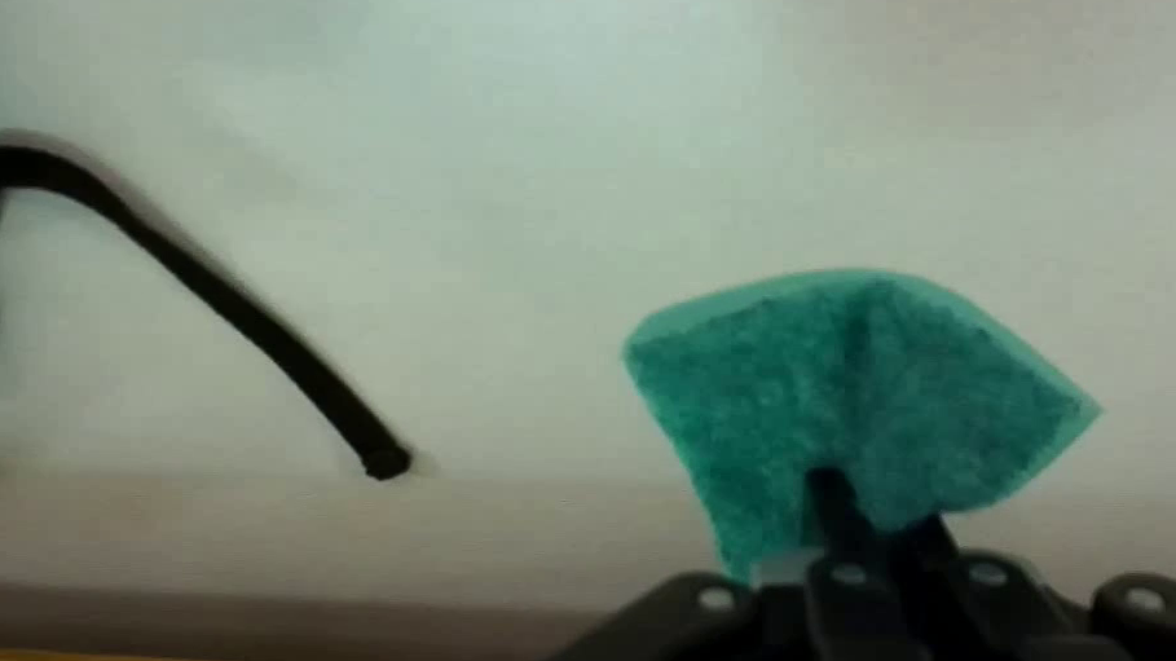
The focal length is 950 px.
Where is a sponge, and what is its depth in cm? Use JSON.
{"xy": [842, 370], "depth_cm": 15.4}
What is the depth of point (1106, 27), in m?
0.22
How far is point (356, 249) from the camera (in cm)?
29.4
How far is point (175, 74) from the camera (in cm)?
25.9
